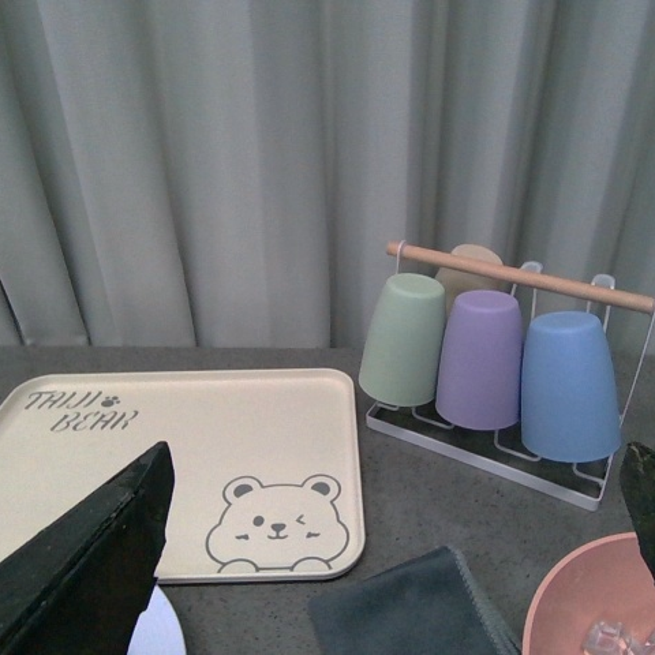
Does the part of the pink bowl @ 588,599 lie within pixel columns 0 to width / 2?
No.

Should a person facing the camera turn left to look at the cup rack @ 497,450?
Yes.

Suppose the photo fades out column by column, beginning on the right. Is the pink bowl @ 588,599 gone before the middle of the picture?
Yes.

